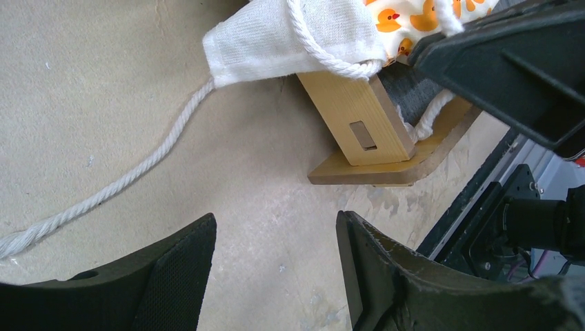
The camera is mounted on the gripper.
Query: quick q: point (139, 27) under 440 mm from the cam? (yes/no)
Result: yes
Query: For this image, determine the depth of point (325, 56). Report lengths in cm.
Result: Point (325, 56) has a depth from the camera of 13.9 cm.
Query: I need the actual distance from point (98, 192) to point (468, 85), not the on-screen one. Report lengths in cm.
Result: The actual distance between point (98, 192) and point (468, 85) is close to 20.8 cm.
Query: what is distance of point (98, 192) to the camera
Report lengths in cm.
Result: From the viewpoint of this photo, point (98, 192) is 17.5 cm away.
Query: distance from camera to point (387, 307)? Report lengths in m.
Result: From where the picture was taken, point (387, 307) is about 0.083 m away.
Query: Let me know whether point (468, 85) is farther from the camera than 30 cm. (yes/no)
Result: no
